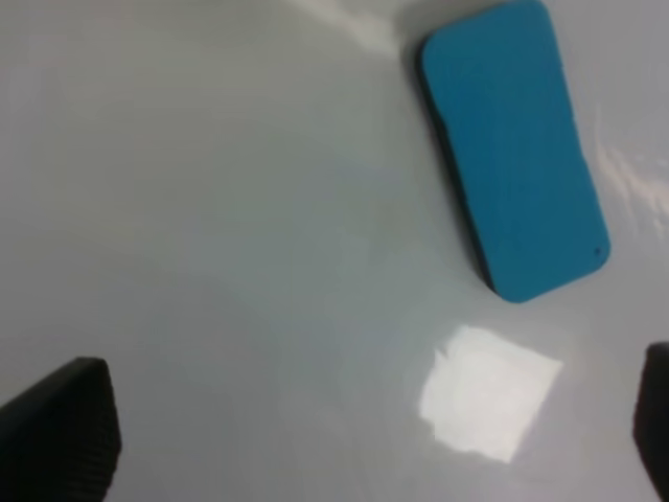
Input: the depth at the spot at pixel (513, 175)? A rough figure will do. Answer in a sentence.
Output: Along the camera's viewing axis, the spot at pixel (513, 175) is 10 in out.
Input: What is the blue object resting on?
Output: A pale, shiny surface
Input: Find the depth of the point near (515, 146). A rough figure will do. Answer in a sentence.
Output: The camera sees the point near (515, 146) at a depth of 10 in.
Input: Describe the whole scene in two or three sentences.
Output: A flat blue rectangular object with rounded corners and dark sides lies on a glossy, pale grey surface in the upper right. A bright white patch, which looks like reflected light, sits below it. Dark rounded shapes, probably the gripper's fingers, show at the lower left and right edges.
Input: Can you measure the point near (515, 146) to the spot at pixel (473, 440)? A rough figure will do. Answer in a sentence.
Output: The actual distance between the point near (515, 146) and the spot at pixel (473, 440) is close to 5 in.
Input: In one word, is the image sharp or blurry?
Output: Blurry
